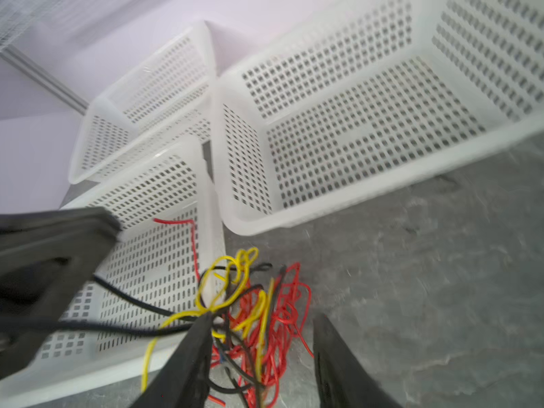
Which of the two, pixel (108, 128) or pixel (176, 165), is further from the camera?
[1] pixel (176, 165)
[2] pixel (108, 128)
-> [2] pixel (108, 128)
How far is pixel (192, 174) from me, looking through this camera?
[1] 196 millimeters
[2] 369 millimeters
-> [2] 369 millimeters
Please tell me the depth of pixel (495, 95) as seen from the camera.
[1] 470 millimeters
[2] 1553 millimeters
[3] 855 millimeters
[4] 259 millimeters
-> [4] 259 millimeters
